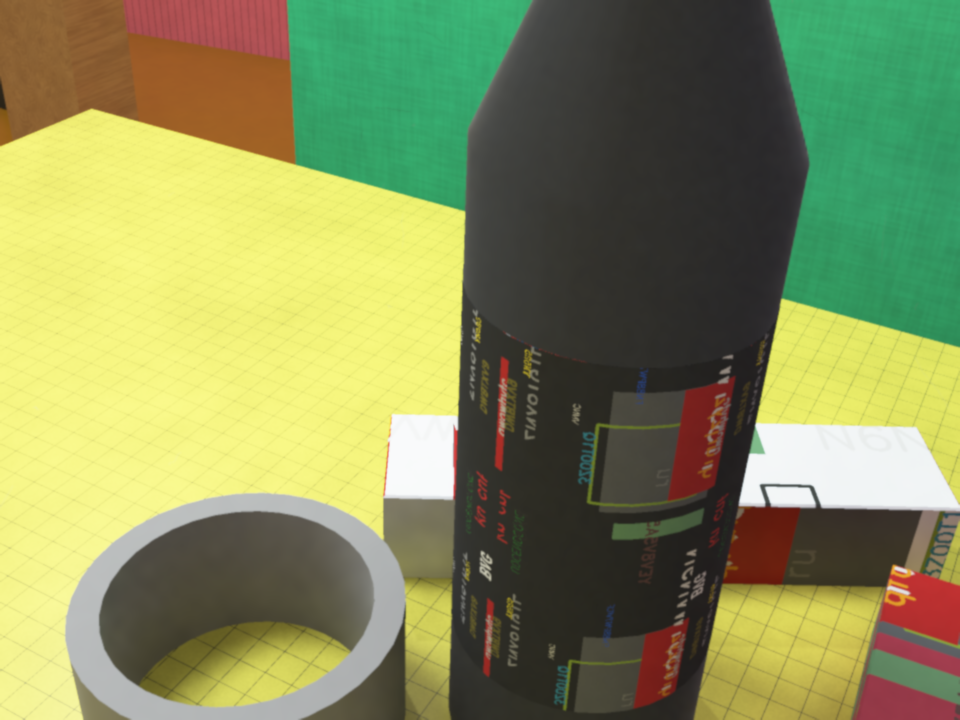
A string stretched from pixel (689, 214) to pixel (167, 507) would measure 269 millimeters.
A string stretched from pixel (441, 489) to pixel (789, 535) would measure 120 millimeters.
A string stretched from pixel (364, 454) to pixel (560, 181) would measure 249 millimeters.
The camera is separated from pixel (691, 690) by 323 millimeters.
